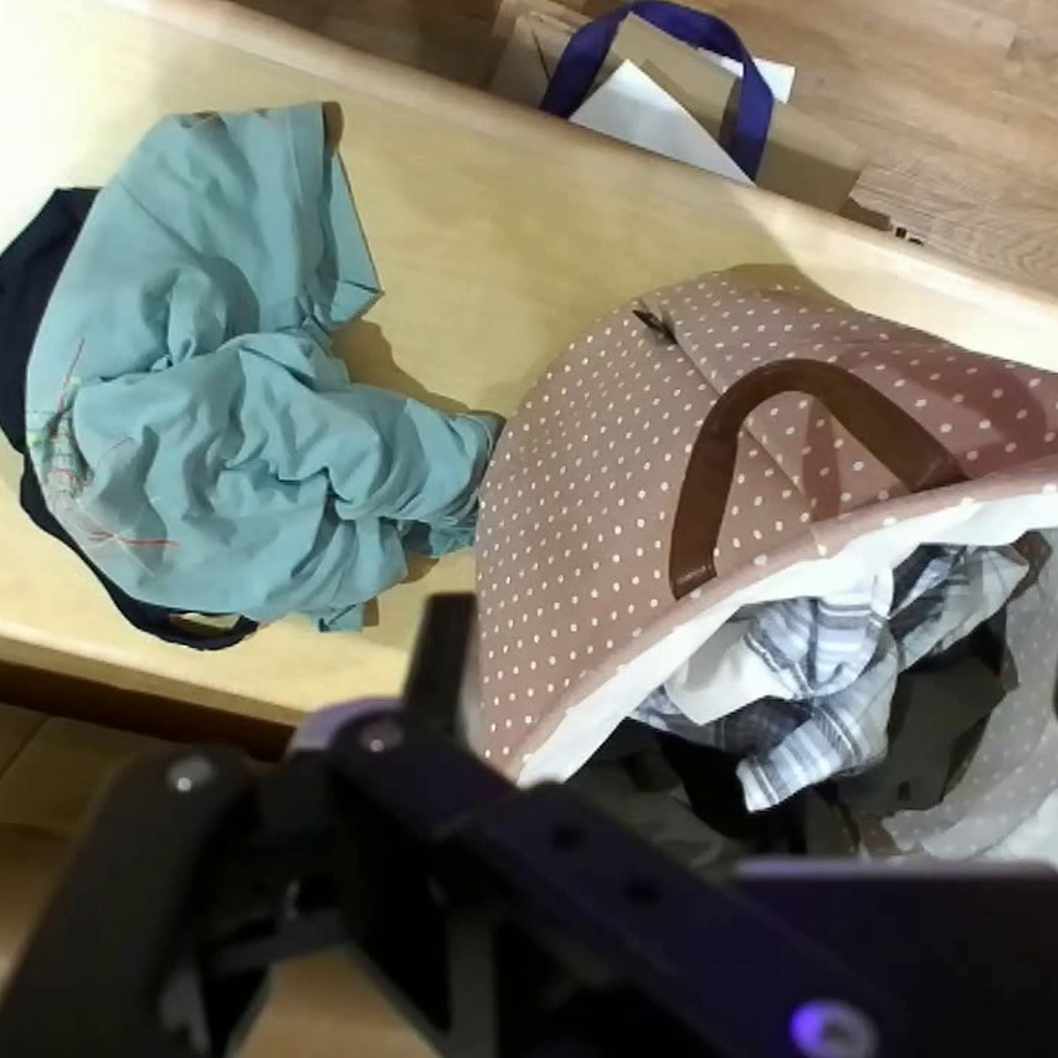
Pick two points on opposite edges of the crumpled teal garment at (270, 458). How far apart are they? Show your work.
Actual size ≈ 35.8 cm
Edge pixels: (121, 168), (358, 627)
Apparent size = √((358 - 121)² + (627 - 168)²) = 517 px
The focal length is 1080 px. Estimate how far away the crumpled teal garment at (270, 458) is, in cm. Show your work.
Distance from the camera = focal length · actual size / apparent size = 1080 · 35.8 / 517 = 74.8 cm
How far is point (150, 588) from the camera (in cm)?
72.7
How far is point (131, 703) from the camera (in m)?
1.340
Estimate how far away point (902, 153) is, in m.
1.224
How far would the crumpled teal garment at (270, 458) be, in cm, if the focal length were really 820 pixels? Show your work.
Distance from the camera = focal length · actual size / apparent size = 820 · 35.8 / 517 = 56.8 cm
